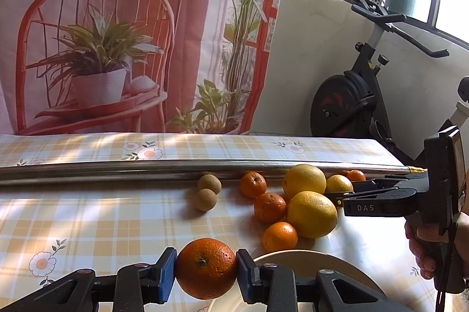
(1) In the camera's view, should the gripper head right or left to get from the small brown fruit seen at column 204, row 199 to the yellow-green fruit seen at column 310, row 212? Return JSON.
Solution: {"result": "right"}
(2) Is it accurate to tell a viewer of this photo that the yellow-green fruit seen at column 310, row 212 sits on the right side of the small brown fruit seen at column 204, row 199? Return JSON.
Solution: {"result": "yes"}
